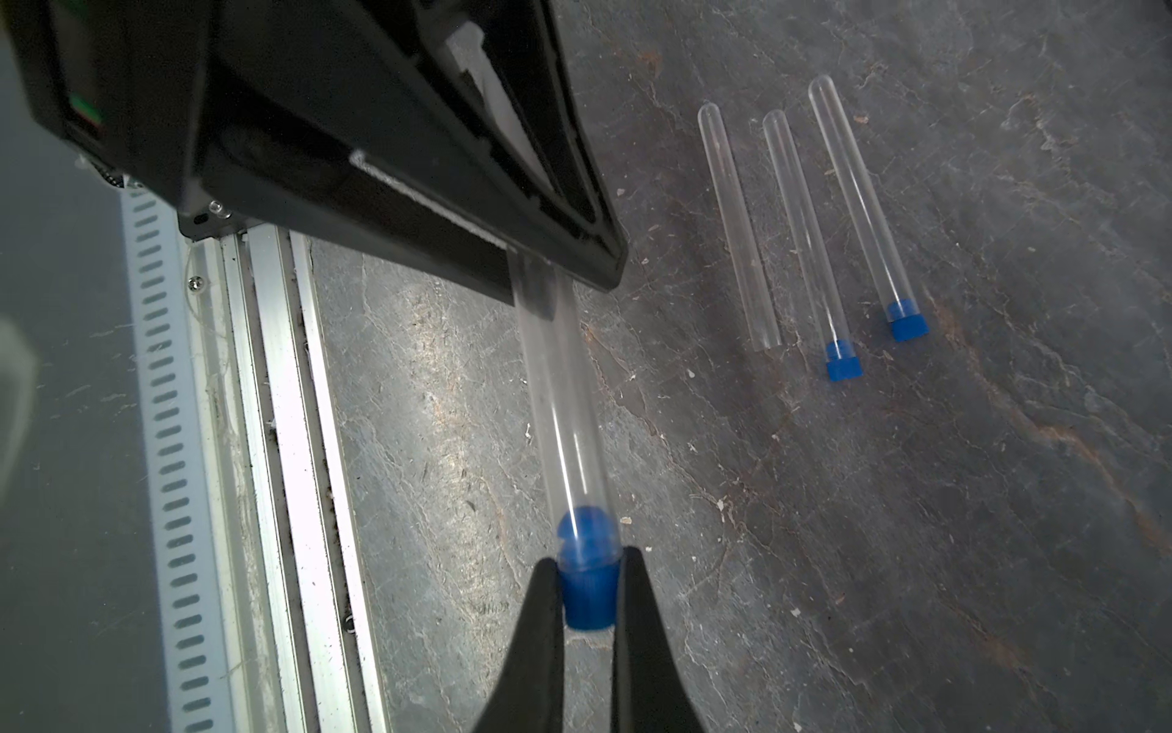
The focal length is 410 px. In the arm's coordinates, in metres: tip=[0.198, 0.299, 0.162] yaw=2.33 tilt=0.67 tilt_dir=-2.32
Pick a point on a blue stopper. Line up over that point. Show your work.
Blue stopper: at (589, 596)
Going straight down, the gripper lands at: (579, 589)
Gap right in the picture: about 0.003 m
Gap up in the picture: about 0.003 m
Picture right, in the arm's axes = (cos(yaw), sin(yaw)) = (cos(2.33), sin(2.33)) = (-0.688, 0.725)
Picture up, in the arm's axes = (-sin(yaw), cos(yaw)) = (-0.725, -0.688)
Move = gap right * picture right + gap up * picture up = 0.003 * (-0.688, 0.725) + 0.003 * (-0.725, -0.688) = (-0.004, 0.000) m
Goal = tip + move = (0.198, 0.299) + (-0.004, 0.000) = (0.194, 0.299) m
Distance to move = sqrt((-0.004)^2 + 0.000^2) = 0.004 m
Lined up before the move (within 0.02 m)? 0.004 < 0.02, so yes
